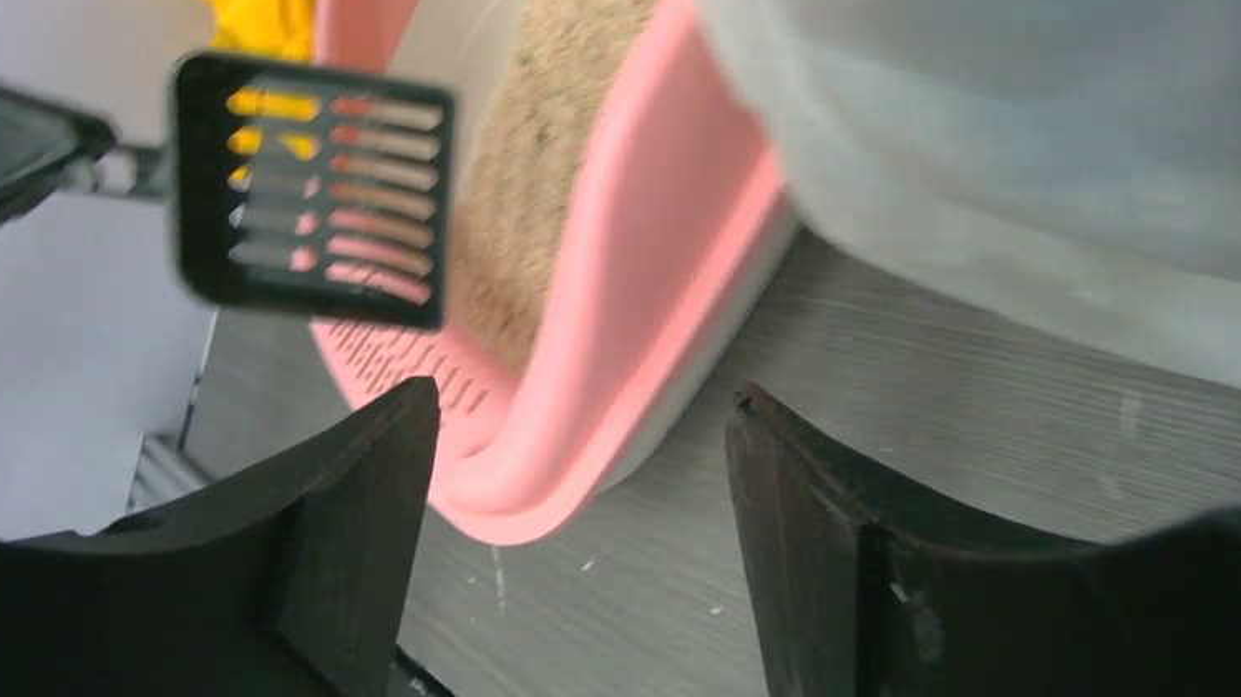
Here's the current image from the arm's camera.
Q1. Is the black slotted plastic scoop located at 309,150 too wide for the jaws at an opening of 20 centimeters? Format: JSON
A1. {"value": false}

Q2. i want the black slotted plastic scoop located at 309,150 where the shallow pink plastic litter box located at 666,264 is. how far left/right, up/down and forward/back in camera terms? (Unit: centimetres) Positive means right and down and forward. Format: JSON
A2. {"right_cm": 13.7, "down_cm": 4.5, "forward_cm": -1.4}

